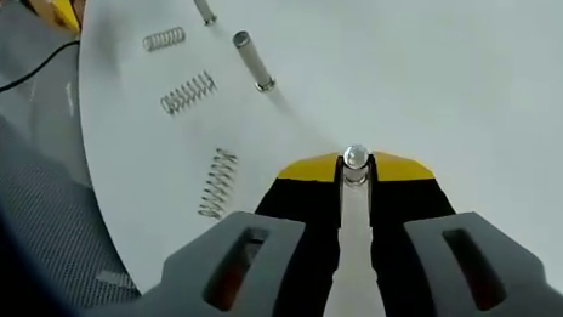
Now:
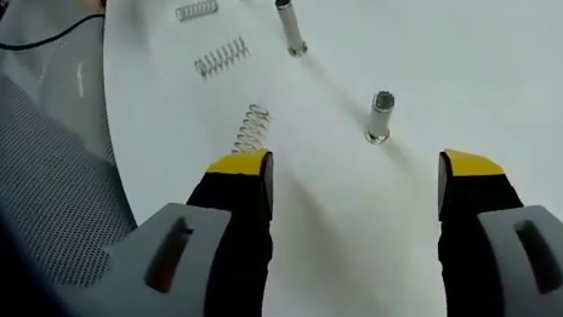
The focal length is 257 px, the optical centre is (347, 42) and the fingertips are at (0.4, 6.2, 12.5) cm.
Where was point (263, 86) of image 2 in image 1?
[230, 126]
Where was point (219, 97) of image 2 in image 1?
[186, 138]
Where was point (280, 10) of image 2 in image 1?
[239, 47]
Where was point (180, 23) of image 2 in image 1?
[148, 53]
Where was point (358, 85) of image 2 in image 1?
[330, 115]
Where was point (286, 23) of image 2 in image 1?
[248, 60]
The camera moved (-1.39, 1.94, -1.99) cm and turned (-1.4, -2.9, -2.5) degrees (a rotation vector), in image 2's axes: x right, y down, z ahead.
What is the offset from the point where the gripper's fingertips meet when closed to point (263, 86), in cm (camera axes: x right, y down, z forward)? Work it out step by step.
Match in image 1: (230, 126)
Lens distortion: too large to triangulate
Depth ≈ 19.8 cm
Right of the camera ≈ -6.7 cm
Down from the camera ≈ 3.6 cm
From the fingertips = (right, down, depth) - fingertips = (-6.7, 3.6, 19.8) - (0.4, 6.2, 12.5) = (-7.1, -2.6, 7.3) cm
Would closing now pinch that exact spot? no
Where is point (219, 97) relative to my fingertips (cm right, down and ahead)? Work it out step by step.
Match in image 1: (186, 138)
Lens distortion: too large to triangulate
Depth ≈ 19.2 cm
Right of the camera ≈ -10.7 cm
Down from the camera ≈ 4.6 cm
From the fingertips = (right, down, depth) - fingertips = (-10.7, 4.6, 19.2) - (0.4, 6.2, 12.5) = (-11.1, -1.6, 6.7) cm
Would closing now pinch that exact spot? no
